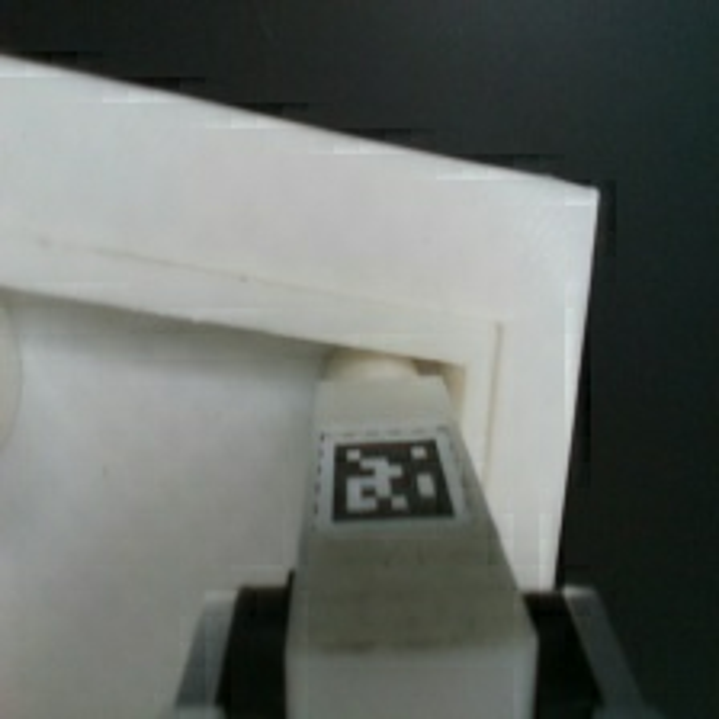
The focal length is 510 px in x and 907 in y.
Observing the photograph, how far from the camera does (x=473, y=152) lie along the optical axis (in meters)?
0.14

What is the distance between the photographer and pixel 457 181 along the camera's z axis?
115 millimetres

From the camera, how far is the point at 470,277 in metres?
0.12

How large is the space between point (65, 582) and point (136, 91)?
9.1 cm

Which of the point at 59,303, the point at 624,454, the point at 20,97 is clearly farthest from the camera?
the point at 624,454

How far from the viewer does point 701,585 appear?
170 millimetres

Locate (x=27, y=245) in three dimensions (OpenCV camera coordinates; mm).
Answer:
(-73, -13, 110)

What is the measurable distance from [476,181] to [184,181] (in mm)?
65

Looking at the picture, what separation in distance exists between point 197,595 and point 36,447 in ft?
0.17

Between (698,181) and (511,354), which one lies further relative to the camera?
(698,181)

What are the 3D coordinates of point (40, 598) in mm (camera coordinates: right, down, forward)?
(-96, 41, 150)

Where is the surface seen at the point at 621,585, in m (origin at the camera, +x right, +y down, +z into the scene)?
(0.084, 0.043, 0.167)

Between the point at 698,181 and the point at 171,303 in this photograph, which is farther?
the point at 698,181

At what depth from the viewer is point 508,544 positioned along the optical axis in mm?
129

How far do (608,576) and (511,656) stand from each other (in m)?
0.12

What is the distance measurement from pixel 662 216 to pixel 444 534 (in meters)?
0.12

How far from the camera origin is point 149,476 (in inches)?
5.83

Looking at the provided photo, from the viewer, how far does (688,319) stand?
156 millimetres

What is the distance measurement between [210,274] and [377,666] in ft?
0.23

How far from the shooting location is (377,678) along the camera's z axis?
0.06 m

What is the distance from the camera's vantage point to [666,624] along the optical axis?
0.17m

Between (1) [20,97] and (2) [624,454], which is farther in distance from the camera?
(2) [624,454]

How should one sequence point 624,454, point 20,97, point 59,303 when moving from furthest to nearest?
point 624,454, point 59,303, point 20,97
